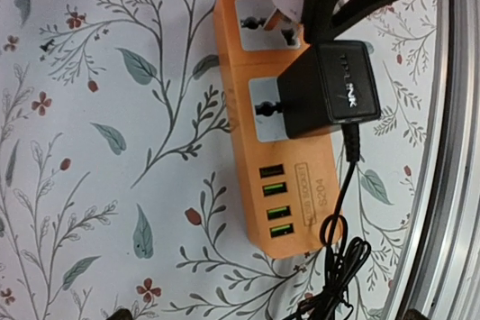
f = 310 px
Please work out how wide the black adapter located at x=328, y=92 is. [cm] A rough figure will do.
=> approximately 3 cm
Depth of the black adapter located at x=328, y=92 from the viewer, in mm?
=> approximately 111 mm
